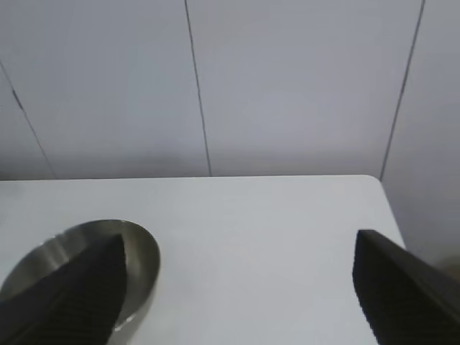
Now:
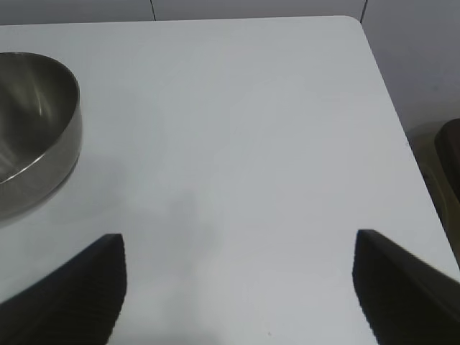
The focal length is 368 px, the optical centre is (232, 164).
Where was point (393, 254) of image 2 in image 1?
on the gripper
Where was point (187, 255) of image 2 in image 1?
out of view
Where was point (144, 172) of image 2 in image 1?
[203, 329]
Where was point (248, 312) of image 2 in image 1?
out of view
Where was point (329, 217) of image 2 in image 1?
out of view
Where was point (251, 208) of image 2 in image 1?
out of view
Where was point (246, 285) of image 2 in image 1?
out of view
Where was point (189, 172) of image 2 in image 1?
[240, 330]
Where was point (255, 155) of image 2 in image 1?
[295, 315]
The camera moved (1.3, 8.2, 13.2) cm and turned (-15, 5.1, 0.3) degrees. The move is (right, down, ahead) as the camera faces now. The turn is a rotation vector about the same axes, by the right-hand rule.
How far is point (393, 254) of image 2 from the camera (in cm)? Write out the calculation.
Same point in image 1: it moves with the camera, so can't triangulate
Estimated depth: about 9.9 cm
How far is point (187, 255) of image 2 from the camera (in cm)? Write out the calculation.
Same point in image 1: out of view, so can't triangulate
Estimated depth: about 36.6 cm
